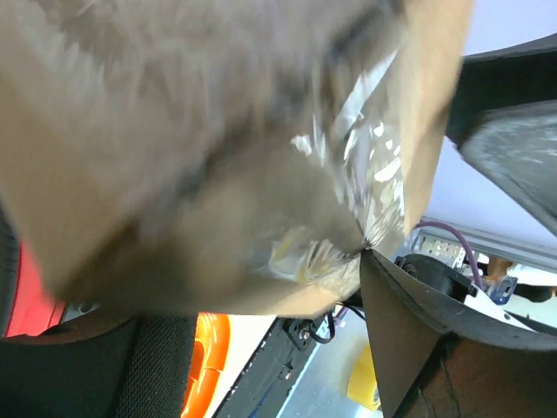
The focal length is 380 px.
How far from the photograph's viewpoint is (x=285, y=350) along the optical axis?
427mm

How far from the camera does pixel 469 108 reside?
0.480 feet

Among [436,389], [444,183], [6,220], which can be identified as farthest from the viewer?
[444,183]

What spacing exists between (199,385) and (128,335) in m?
0.230

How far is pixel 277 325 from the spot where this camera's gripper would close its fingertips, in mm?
275

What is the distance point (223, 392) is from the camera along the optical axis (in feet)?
1.159

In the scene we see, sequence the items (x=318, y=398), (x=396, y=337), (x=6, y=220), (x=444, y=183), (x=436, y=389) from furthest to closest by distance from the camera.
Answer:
1. (x=444, y=183)
2. (x=318, y=398)
3. (x=6, y=220)
4. (x=396, y=337)
5. (x=436, y=389)

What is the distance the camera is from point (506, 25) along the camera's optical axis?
1.442 feet

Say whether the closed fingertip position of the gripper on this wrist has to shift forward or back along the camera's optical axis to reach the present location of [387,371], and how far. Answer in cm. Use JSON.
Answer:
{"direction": "back", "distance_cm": 4.0}

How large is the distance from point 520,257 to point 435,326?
0.738 metres

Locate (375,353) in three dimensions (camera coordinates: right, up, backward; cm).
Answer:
(3.2, -4.8, -12.5)

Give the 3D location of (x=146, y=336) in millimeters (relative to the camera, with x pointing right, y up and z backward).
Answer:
(-30, -29, -84)

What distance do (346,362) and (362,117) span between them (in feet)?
1.900

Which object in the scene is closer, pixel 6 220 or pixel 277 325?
pixel 6 220

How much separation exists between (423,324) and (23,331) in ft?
0.588

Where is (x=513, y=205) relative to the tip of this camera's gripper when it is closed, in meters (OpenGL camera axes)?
(0.403, 0.026, -0.488)

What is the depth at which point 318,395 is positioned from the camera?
1.795ft

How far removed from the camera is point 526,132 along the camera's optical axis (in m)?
0.109

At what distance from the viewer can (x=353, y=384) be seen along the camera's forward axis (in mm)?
637

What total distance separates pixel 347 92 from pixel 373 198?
38 mm

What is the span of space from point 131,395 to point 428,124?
0.118 m

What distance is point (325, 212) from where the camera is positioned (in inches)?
4.32

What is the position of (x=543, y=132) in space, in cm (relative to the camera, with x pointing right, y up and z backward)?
(7.8, 2.3, -10.9)

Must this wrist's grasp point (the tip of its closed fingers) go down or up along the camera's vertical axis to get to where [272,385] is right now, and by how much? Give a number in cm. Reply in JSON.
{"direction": "down", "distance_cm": 17.8}

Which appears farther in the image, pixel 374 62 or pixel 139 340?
pixel 374 62

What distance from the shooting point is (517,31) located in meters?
0.438

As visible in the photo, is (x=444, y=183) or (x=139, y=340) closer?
(x=139, y=340)
